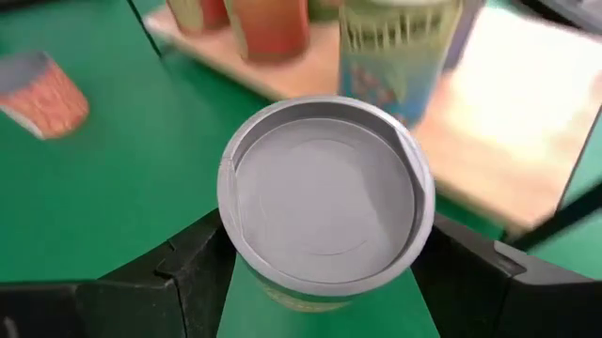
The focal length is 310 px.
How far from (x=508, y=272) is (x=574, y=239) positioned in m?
0.209

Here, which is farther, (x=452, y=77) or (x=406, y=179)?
(x=452, y=77)

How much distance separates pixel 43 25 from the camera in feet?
1.414

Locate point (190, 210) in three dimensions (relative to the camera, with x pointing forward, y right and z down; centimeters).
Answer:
(24.7, -8.7, 3.4)

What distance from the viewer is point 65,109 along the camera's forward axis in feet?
0.975

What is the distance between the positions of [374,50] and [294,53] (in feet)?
0.402

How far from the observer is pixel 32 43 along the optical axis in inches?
15.99

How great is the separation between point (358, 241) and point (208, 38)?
28.0cm

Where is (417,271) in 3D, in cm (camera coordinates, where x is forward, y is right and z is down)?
(9.5, 3.7, 3.2)

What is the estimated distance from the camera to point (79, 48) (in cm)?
39.2

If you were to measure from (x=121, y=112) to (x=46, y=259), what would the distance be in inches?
6.06

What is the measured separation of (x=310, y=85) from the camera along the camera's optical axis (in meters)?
0.251

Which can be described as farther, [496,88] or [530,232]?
[496,88]

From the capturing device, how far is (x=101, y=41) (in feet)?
1.297

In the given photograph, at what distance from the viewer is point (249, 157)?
0.099 metres

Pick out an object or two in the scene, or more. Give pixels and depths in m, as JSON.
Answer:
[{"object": "green-labelled can", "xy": [324, 192], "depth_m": 0.094}]

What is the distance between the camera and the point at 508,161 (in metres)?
0.194

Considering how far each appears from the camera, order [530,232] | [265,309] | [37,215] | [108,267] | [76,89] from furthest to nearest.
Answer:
1. [76,89]
2. [37,215]
3. [108,267]
4. [265,309]
5. [530,232]
